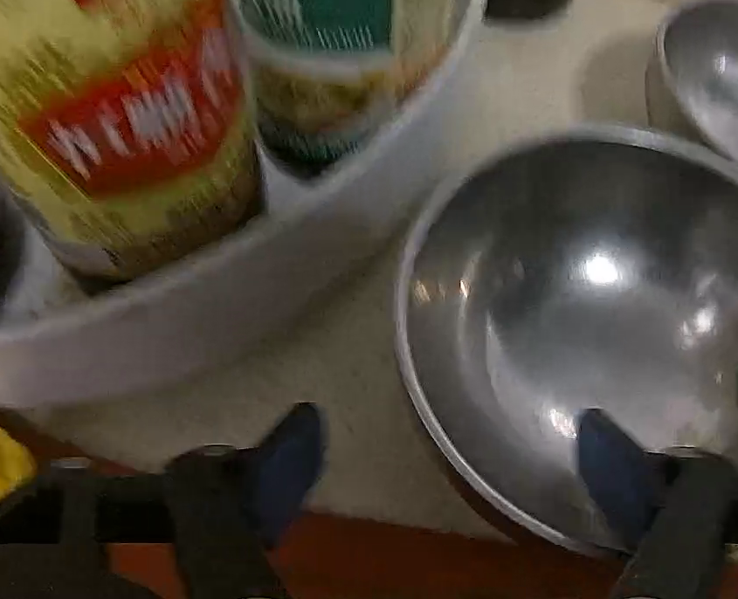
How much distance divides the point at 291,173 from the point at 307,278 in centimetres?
4.3

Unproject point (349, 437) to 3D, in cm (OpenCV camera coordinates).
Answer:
(-0.6, 3.9, 18.1)

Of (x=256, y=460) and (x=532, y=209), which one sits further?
(x=532, y=209)

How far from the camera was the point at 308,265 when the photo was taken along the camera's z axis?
169 mm

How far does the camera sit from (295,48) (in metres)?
0.151

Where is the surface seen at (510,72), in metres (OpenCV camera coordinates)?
(0.057, -0.095, 0.254)

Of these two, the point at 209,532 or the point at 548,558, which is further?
the point at 548,558

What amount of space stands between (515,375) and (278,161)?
0.333ft

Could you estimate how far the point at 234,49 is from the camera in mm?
127

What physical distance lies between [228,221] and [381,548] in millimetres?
93

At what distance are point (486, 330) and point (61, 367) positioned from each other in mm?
107

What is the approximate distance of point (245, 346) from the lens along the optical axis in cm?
18.9

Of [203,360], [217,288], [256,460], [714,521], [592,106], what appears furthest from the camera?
[592,106]

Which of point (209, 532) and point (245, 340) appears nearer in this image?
point (209, 532)

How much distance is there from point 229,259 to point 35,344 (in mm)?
51

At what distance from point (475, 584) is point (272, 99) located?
14.1cm

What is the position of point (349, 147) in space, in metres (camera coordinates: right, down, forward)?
(-0.006, -0.043, 0.181)

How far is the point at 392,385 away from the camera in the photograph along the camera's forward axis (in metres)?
0.189

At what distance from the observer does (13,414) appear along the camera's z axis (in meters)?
0.183

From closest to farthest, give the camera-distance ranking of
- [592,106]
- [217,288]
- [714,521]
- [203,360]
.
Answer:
[714,521], [217,288], [203,360], [592,106]

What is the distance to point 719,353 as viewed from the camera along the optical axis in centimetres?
14.8

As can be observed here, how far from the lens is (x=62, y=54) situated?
91 mm

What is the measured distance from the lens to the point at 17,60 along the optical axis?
8.9cm
